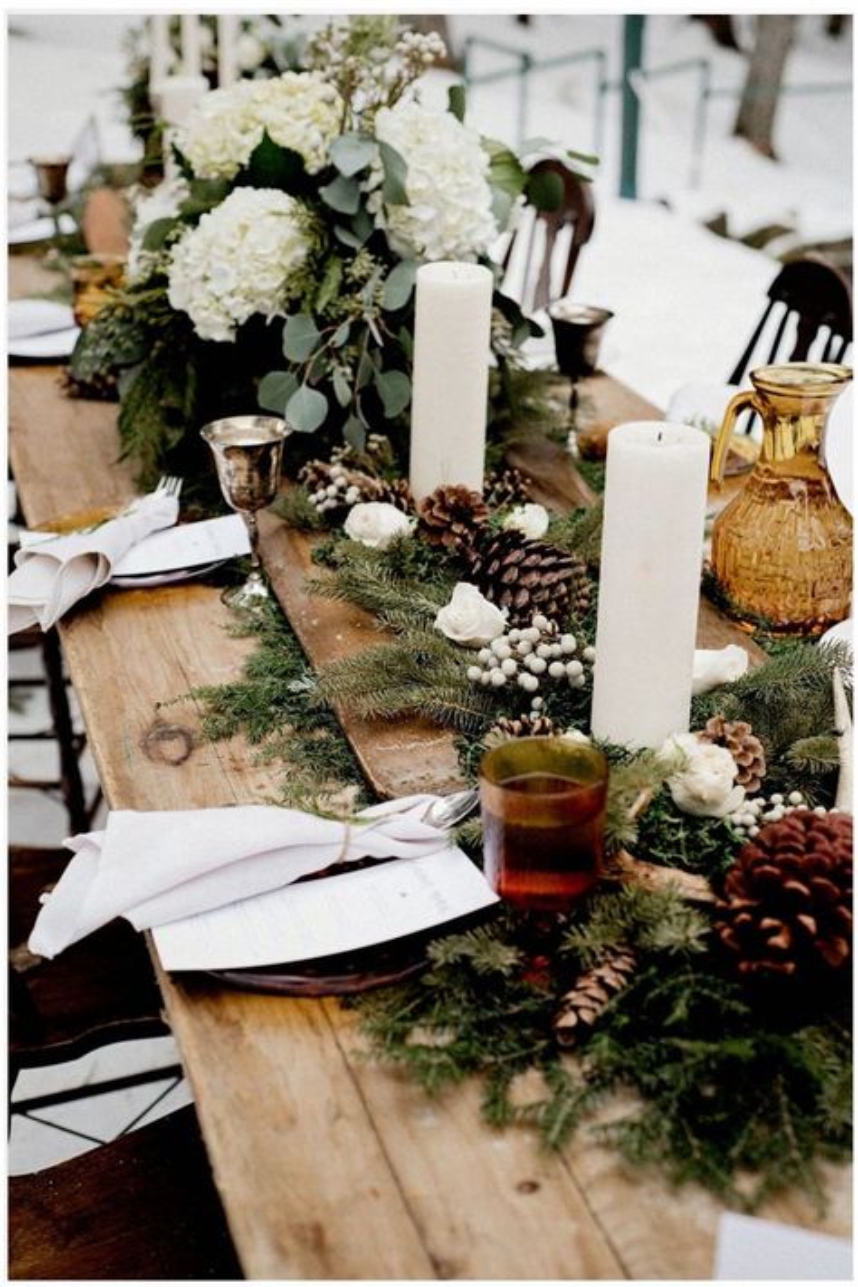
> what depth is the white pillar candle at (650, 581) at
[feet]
approximately 4.8 ft
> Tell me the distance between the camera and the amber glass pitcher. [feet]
approximately 5.6 ft
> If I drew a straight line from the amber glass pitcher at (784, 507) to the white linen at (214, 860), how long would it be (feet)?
approximately 1.9 ft
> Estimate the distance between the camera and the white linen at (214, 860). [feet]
approximately 4.5 ft
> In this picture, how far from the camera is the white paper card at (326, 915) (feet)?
approximately 4.4 ft
